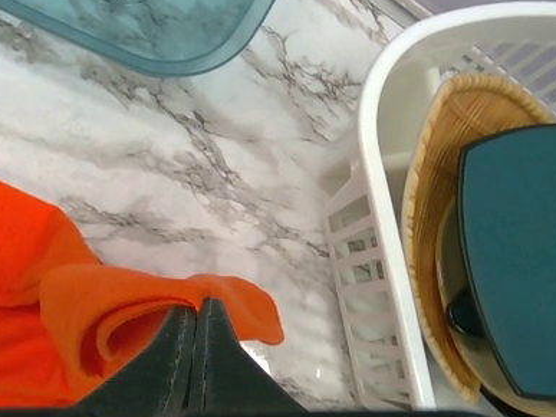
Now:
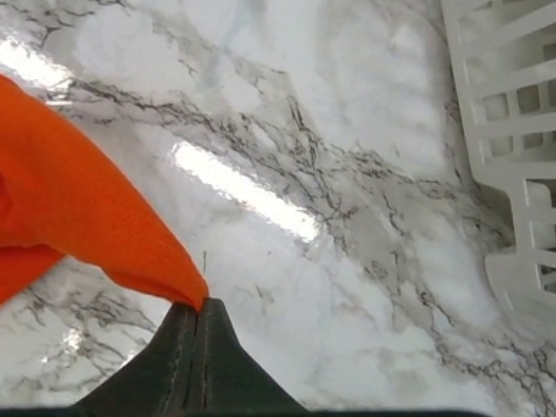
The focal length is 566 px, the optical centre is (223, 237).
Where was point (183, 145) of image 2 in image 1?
hidden
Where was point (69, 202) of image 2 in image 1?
out of view
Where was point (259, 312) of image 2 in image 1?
out of view
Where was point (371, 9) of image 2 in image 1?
[289, 280]
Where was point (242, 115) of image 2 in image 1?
hidden
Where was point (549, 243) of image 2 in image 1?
out of view
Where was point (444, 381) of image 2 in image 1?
out of view
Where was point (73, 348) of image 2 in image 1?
out of view
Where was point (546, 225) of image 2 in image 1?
out of view
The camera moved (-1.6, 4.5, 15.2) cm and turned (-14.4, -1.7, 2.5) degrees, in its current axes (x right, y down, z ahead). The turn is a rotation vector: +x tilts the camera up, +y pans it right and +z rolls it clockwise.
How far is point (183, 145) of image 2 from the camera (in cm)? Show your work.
Same point in image 1: hidden, so can't triangulate
Depth by eye ~ 31.8 cm
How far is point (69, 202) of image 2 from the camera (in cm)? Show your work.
Same point in image 1: out of view, so can't triangulate
Depth by eye ~ 20.3 cm
